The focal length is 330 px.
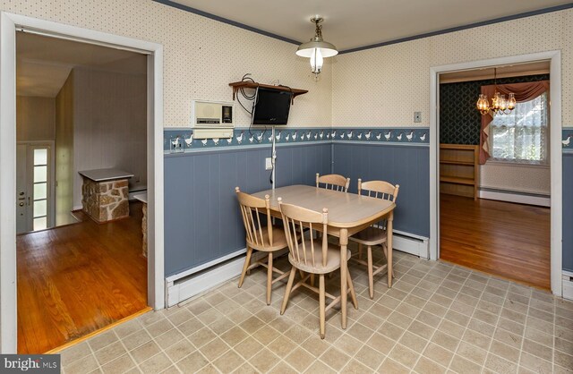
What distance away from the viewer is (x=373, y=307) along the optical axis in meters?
2.59

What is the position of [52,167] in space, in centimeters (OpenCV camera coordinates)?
(-453, -37, 636)

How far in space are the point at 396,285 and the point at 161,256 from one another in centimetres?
203

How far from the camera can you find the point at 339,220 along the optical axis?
2.26 metres

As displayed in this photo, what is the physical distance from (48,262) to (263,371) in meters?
2.74

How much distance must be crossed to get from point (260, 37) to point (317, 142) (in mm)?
1403

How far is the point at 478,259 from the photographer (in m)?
3.53

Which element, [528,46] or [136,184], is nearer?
[528,46]

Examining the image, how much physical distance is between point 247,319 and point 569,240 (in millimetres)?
2709

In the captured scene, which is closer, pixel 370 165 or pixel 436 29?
pixel 436 29

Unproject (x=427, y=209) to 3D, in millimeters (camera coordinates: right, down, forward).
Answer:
(1529, 248, 3562)

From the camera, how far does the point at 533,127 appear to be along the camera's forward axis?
5992mm

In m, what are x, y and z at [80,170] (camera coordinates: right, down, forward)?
(-3.41, -0.27, 5.43)

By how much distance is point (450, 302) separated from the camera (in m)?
2.65

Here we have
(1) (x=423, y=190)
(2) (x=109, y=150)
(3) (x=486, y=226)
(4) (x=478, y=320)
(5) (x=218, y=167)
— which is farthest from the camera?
(2) (x=109, y=150)

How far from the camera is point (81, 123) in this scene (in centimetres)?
539

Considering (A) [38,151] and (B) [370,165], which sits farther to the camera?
(A) [38,151]

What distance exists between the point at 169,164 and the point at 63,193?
4482mm

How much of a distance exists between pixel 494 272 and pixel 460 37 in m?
2.32

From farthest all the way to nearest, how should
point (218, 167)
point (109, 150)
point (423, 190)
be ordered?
point (109, 150), point (423, 190), point (218, 167)

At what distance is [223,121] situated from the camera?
9.59 ft

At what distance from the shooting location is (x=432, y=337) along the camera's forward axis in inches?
86.9

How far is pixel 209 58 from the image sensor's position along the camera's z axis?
2824 mm
